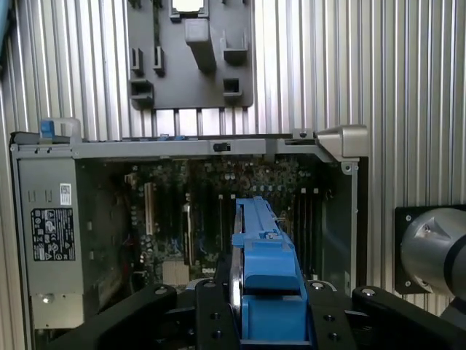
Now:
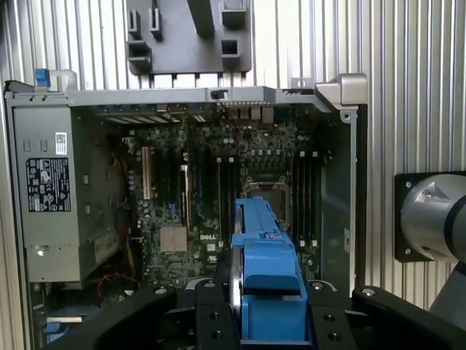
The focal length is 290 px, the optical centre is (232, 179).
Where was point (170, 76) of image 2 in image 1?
[171, 110]
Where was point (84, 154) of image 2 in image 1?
[87, 201]
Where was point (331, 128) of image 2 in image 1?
[332, 168]
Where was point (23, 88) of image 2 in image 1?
[28, 138]
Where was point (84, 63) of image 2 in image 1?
[86, 98]
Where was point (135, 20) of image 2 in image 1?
[138, 58]
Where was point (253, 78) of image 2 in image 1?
[255, 112]
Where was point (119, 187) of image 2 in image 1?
[122, 225]
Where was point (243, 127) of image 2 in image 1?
[245, 164]
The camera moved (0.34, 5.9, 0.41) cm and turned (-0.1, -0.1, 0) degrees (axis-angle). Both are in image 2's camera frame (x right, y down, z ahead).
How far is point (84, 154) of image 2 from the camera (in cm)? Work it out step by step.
Match in image 1: (87, 201)
Lens distortion: small
With the camera's turn undone = (87, 201) rotated by (0.1, 0.1, 0) degrees = (88, 200)
Shift in y = 200 - 154 = 46 px
Pixels from centre = 200 - 179 = 21 px
Depth = (focal length · move down - pixels from centre · move ahead) / shift = (290 · 5.9 - 21 · 0.41) / 46 = (1711 - 8.61) / 46 = 1702.39 / 46 = 37.0 cm
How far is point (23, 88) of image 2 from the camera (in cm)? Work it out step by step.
Match in image 1: (28, 138)
Lens distortion: small
With the camera's turn undone = (28, 138) rotated by (0.1, 0.1, 0) degrees = (29, 138)
Shift in y = 138 - 88 = 50 px
Pixels from centre = 138 - 179 = -41 px
Depth = (focal length · move down - pixels from centre · move ahead) / shift = (290 · 5.9 - (-41) · 0.41) / 50 = (1711 - (-16.81)) / 50 = 1727.81 / 50 = 34.6 cm
